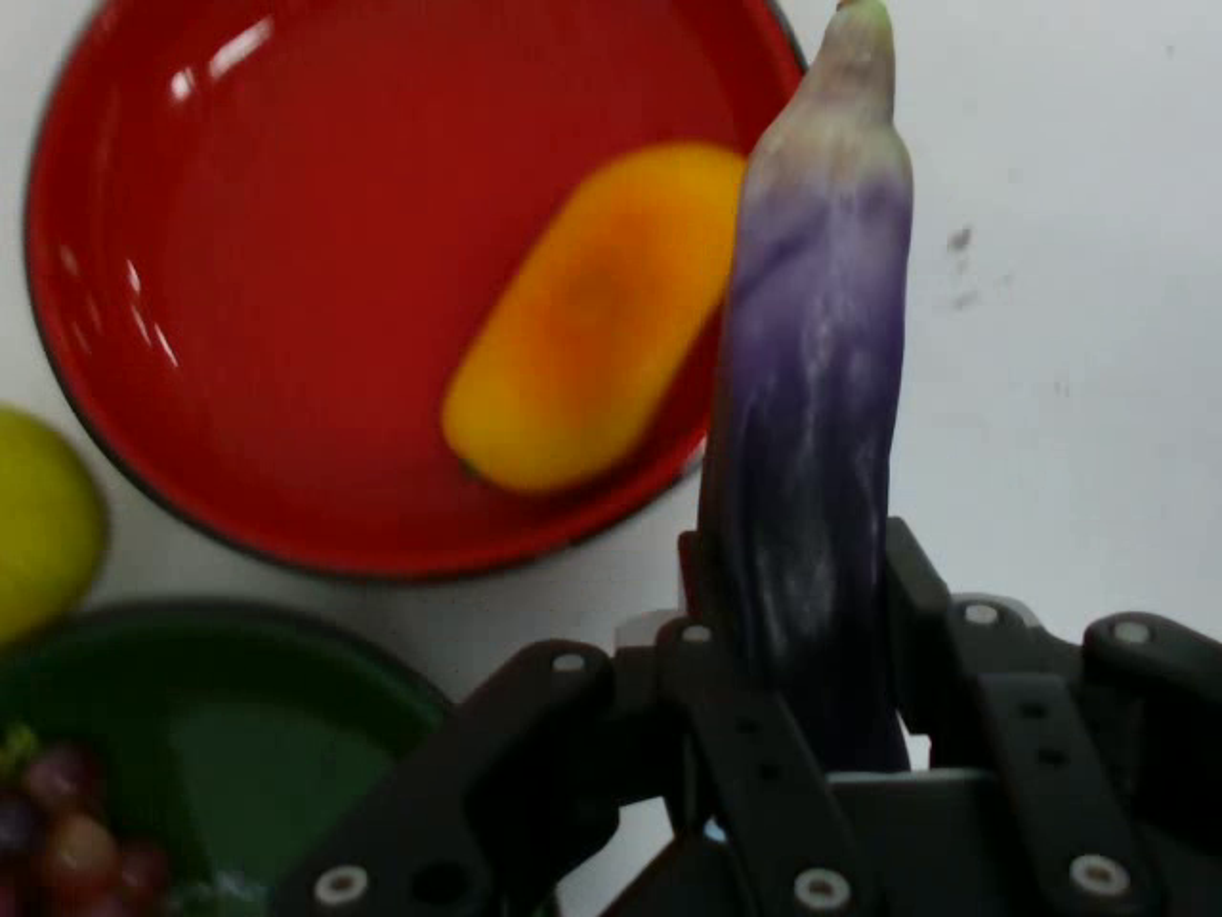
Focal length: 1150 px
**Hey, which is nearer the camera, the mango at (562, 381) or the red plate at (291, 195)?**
the mango

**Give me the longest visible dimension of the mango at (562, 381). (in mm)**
about 112 millimetres

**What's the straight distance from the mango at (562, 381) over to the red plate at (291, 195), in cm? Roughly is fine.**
about 12 centimetres

